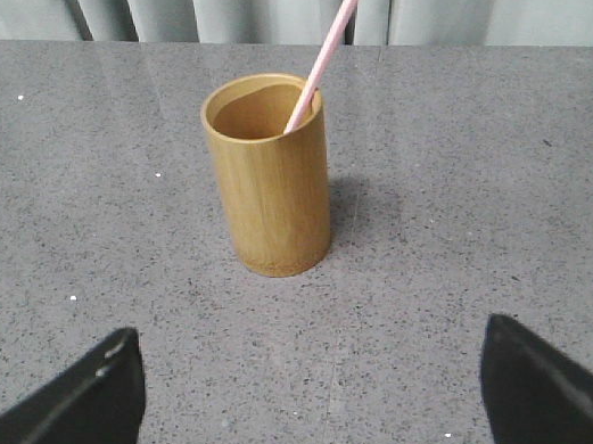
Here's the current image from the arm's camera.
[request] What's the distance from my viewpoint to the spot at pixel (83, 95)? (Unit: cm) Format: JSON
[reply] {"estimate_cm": 64.3}
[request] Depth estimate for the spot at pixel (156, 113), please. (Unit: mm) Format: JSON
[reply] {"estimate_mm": 606}
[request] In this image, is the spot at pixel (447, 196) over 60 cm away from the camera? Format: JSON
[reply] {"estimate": false}
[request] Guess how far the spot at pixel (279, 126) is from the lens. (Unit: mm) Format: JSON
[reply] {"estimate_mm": 414}
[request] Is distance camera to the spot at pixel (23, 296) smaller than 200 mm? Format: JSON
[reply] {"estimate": false}
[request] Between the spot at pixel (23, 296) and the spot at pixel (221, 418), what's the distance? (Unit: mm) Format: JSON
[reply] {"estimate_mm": 193}
